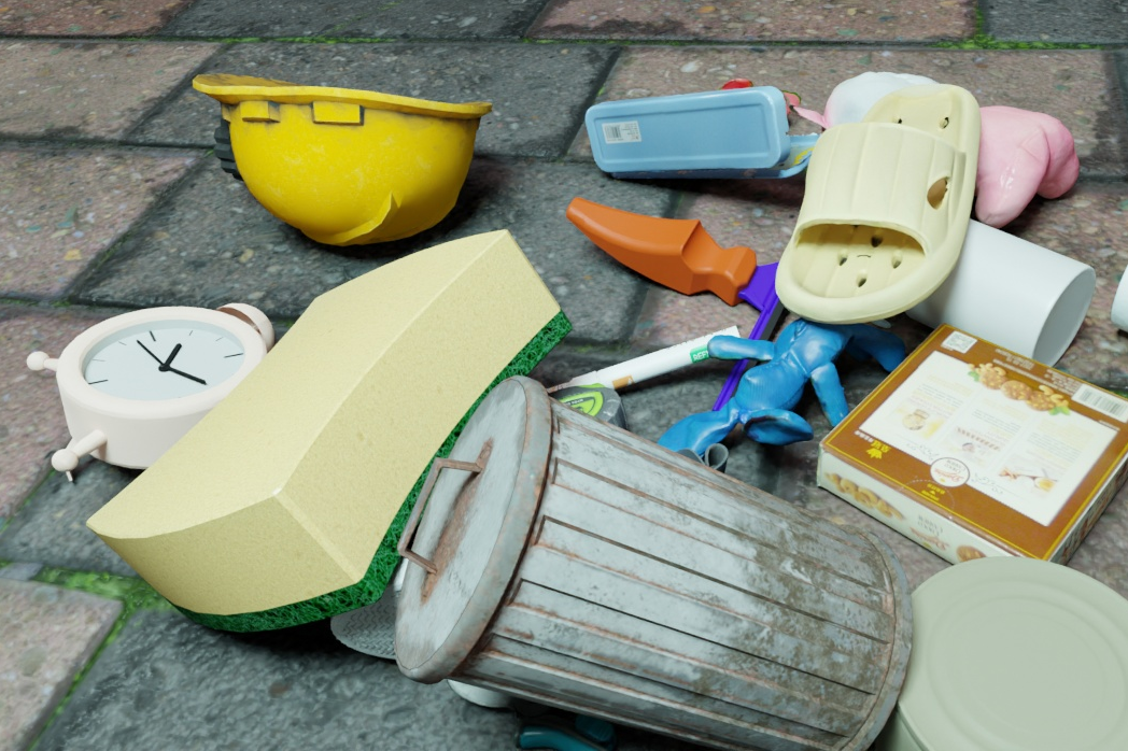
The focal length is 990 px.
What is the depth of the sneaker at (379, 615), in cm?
55.4
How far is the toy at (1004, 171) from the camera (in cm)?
80.8
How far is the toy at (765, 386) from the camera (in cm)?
62.9
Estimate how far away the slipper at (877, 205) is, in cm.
66.3
